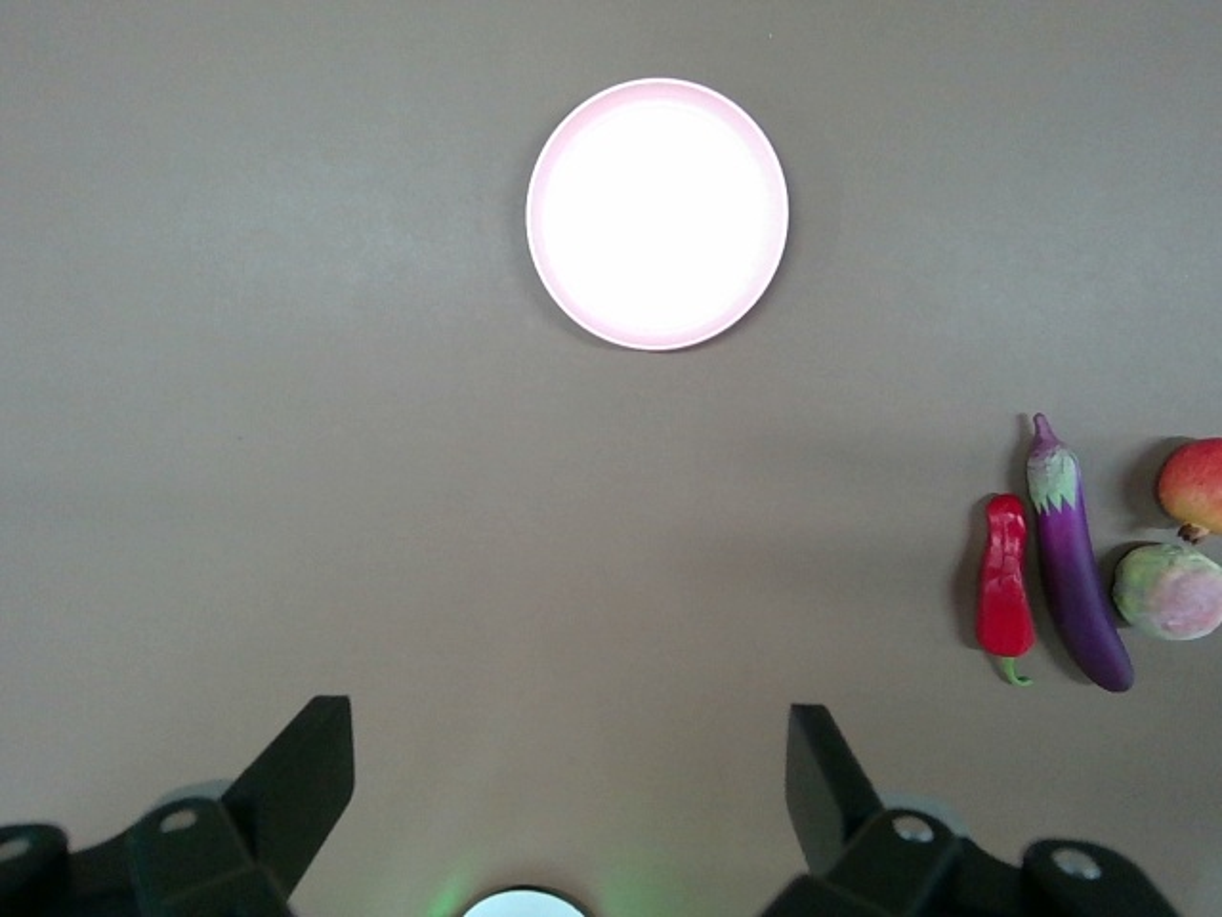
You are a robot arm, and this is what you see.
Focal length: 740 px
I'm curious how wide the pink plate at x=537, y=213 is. ~7.9 in.
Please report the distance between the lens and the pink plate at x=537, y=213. ~22.3 in.
